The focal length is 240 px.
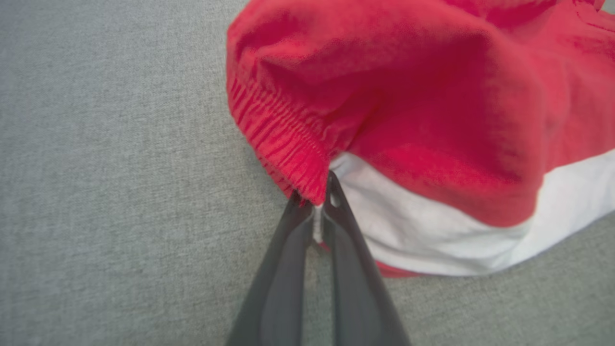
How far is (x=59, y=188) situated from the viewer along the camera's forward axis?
104mm

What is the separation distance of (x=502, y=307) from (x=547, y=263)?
32mm

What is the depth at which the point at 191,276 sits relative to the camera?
0.301 ft

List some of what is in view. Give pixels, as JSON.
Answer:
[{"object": "garment", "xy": [432, 119]}]

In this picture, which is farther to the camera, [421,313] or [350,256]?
[421,313]

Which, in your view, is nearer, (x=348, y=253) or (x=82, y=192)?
(x=348, y=253)

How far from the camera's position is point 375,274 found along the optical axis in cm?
6.2

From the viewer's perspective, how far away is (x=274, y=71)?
0.243 ft

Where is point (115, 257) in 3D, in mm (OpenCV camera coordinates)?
(-78, 37, 93)

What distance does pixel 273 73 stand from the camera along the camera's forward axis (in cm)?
7.4

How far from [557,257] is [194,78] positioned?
20.4 cm

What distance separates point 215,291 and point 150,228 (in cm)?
3.9

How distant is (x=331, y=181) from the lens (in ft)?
0.310

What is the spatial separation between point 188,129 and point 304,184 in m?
0.072

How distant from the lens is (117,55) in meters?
0.139

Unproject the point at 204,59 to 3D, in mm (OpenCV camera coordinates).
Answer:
(-61, -64, 139)

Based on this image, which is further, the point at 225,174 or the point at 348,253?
the point at 225,174

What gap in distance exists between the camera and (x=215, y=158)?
112mm
